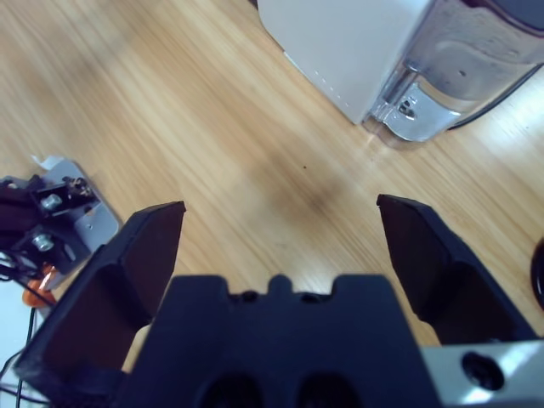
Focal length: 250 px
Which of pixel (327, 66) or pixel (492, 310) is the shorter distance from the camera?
pixel (492, 310)
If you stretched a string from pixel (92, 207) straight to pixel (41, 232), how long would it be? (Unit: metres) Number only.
0.050
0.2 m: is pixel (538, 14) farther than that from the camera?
no
